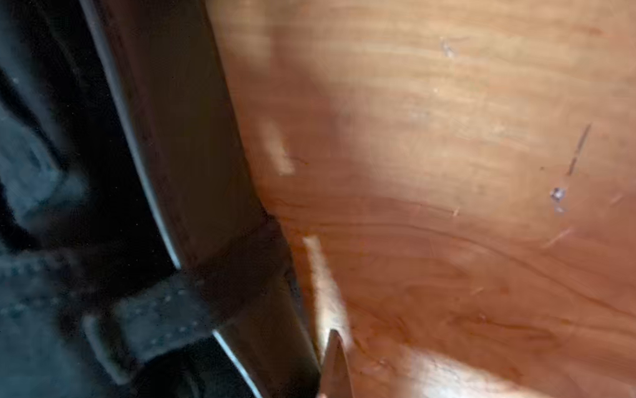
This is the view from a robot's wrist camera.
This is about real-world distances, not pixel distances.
The Euclidean distance from the spot at pixel (446, 218) to the spot at pixel (475, 235) measures 0.008 m.
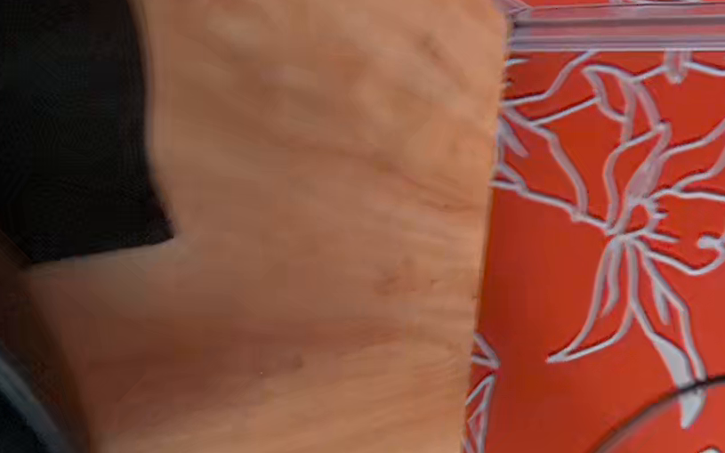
The Euclidean distance from the spot at pixel (590, 282) to the spot at pixel (439, 211) measures 0.215 m.
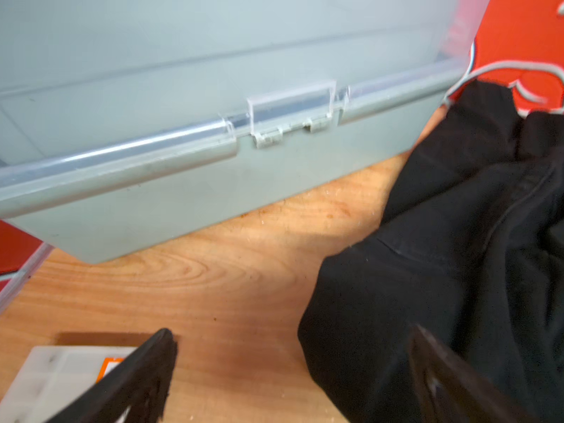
The Euclidean distance from the spot at pixel (531, 214) to the spot at pixel (24, 315) measures 0.429 m.
